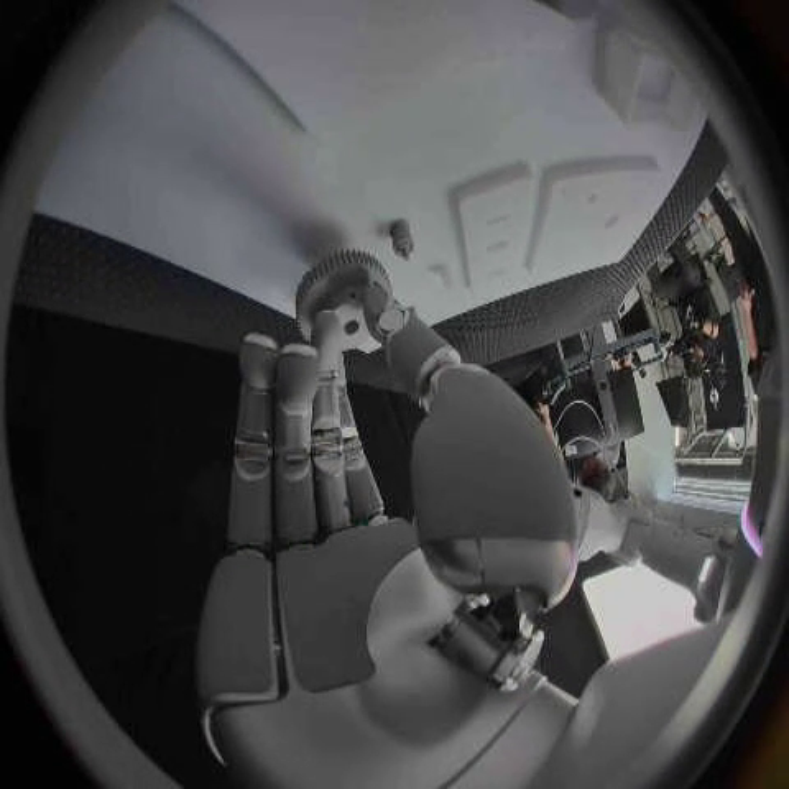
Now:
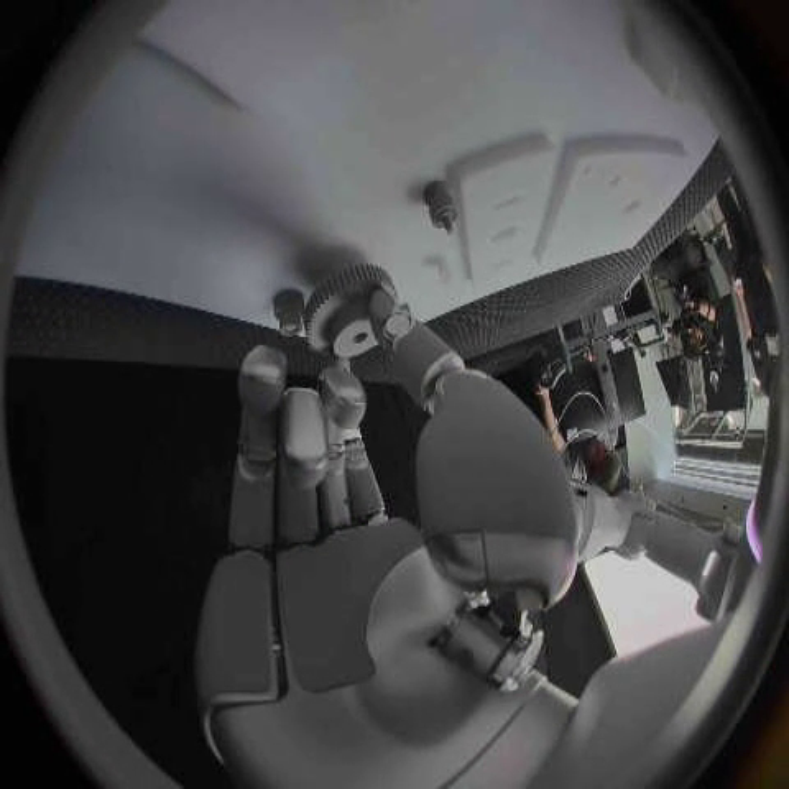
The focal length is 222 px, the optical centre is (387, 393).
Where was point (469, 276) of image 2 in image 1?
[468, 284]
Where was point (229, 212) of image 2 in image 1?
[275, 210]
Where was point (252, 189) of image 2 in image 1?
[297, 195]
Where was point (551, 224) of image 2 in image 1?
[538, 238]
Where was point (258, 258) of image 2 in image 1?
[292, 253]
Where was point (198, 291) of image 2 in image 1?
[234, 276]
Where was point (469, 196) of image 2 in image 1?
[466, 213]
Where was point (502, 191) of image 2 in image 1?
[493, 210]
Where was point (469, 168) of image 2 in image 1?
[466, 191]
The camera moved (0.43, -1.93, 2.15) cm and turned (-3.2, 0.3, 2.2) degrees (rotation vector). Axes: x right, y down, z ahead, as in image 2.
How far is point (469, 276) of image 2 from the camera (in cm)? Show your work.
In image 1: (468, 284)
Lens distortion: too large to triangulate
Estimated depth ≈ 17.8 cm
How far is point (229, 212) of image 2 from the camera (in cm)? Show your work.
In image 1: (275, 210)
Lens distortion: too large to triangulate
Estimated depth ≈ 6.8 cm
